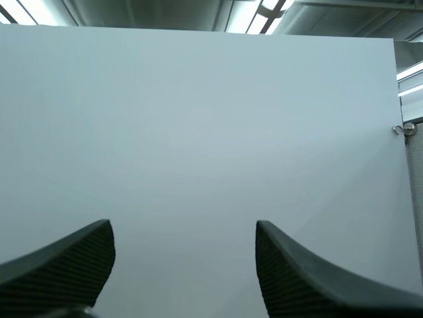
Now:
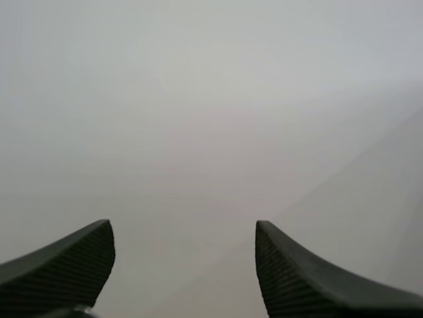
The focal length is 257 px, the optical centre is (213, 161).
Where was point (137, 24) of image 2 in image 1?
[113, 100]
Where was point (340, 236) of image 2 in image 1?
hidden
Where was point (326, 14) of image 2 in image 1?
[281, 82]
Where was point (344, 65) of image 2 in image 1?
[302, 124]
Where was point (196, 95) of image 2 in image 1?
[171, 159]
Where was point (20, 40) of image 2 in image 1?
[1, 120]
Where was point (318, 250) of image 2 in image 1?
hidden
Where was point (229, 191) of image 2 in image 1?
[209, 249]
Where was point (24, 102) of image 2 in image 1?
[1, 178]
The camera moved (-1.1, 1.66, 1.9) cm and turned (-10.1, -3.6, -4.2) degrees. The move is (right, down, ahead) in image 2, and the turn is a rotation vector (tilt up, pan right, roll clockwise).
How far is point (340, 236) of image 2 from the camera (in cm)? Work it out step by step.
Same point in image 1: hidden, so can't triangulate
Depth ≈ 35.8 cm
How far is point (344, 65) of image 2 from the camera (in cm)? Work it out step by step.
Same point in image 1: (302, 124)
Lens distortion: small
With the camera's turn undone = (302, 124) rotated by (10.1, 3.6, 4.2) degrees = (329, 82)
Parallax in y = 82 − 65 = 17 px
Pixels from centre = 82 − 161 = -79 px
Depth = (focal length × move down − pixels from centre × move ahead) ÷ parallax = (257 × 1.66 − (-79) × 1.9) ÷ 17 = (426.62 − (-150.1)) ÷ 17 = 576.72 ÷ 17 = 33.9 cm
